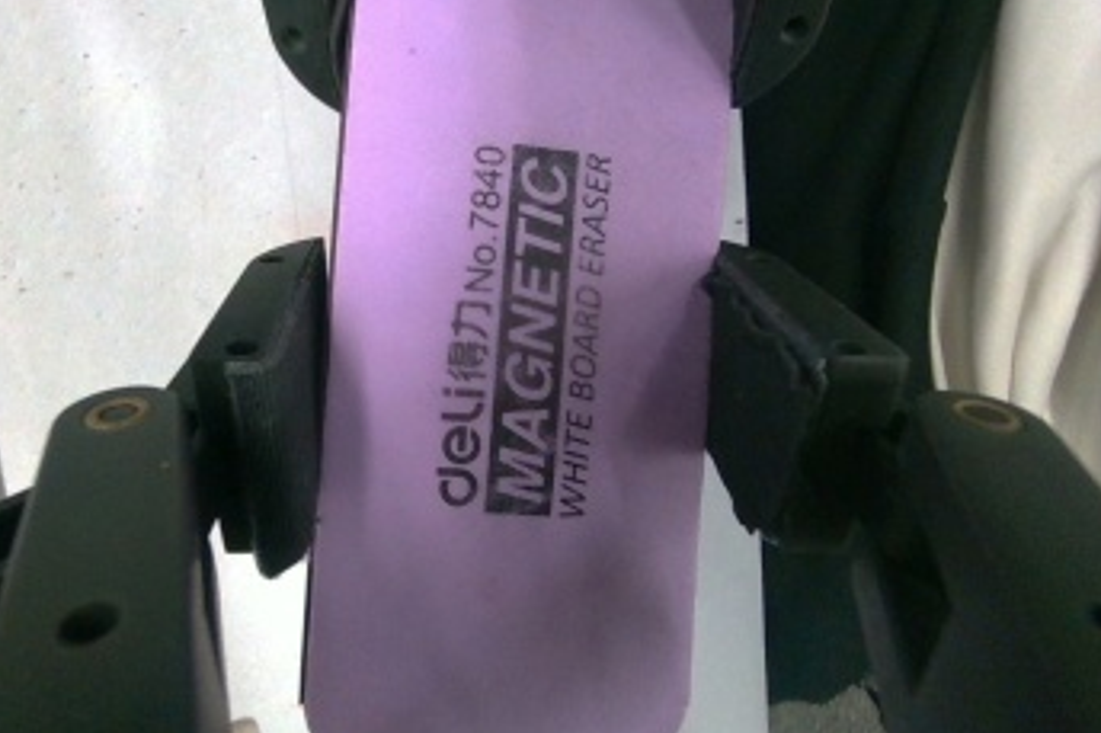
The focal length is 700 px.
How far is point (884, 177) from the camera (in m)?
0.235
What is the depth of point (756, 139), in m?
0.228
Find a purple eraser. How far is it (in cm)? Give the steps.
Position in the image: (536, 136)
Edges: (335, 345), (705, 371)
Apparent span = √((705 − 335)² + (371 − 345)²) = 371 px
True span ≈ 4.7 cm
Distance = focal length × true span ÷ apparent span = 700 × 4.7 ÷ 371 = 8.9 cm
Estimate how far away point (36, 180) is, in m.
0.161
